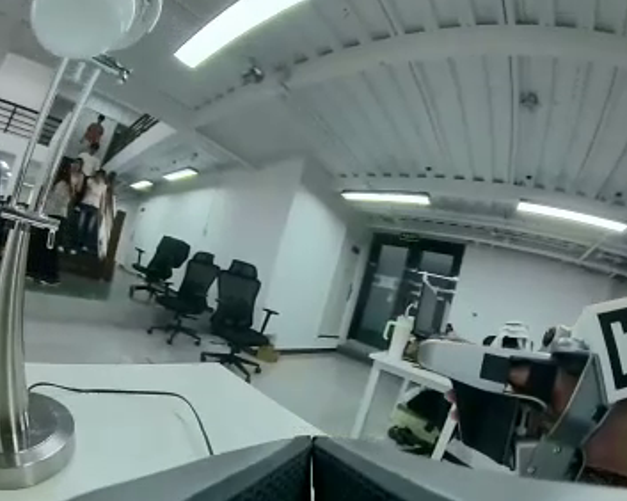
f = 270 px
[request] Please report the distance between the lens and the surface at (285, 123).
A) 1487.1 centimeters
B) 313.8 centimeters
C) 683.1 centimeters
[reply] B
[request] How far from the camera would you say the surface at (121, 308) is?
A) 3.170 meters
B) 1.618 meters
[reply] A
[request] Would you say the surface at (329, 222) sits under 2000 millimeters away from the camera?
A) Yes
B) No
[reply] B
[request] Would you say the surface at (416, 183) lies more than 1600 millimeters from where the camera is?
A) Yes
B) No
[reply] A
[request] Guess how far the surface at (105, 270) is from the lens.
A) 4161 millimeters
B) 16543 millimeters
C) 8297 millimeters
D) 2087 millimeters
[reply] A
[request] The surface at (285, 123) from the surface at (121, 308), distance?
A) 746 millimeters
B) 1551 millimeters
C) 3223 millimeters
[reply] C
